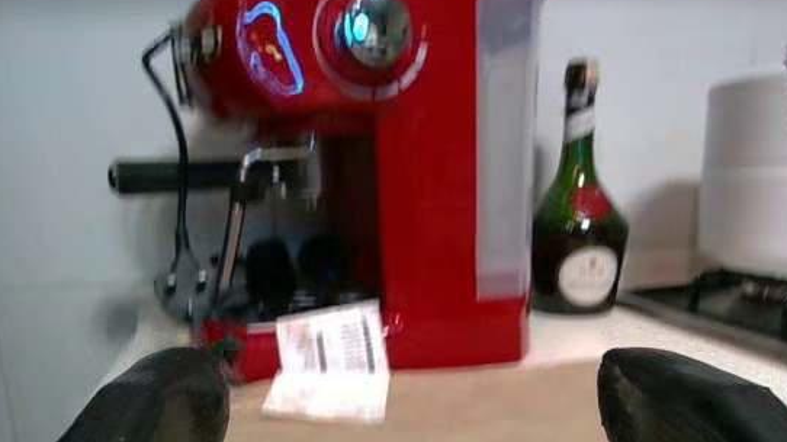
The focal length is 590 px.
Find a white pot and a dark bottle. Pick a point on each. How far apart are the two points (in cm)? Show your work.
White pot: at (764, 173), depth ≈ 48.0 cm
Dark bottle: at (581, 231), depth ≈ 54.5 cm
Difference across the image ≈ 13.4 cm
Depth difference = 54.5 - 48.0 = 6.5 cm
Distance = √(difference across the image² + depth difference²) = √(13.4² + 6.5²) = 14.9 cm
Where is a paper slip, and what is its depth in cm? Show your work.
Position in the image: (331, 377)
Opposite edges: (281, 358), (387, 362)
Size in pixels = √((387 - 281)² + (362 - 358)²) = 106 px
Actual size ≈ 7.2 cm
Distance from the camera = focal length · actual size / size in pixels = 590 · 7.2 / 106 = 40.1 cm
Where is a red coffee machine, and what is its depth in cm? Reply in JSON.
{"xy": [381, 77], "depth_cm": 37.5}
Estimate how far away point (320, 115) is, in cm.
38.8
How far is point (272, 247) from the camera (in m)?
0.57
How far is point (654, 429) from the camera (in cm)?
8.3
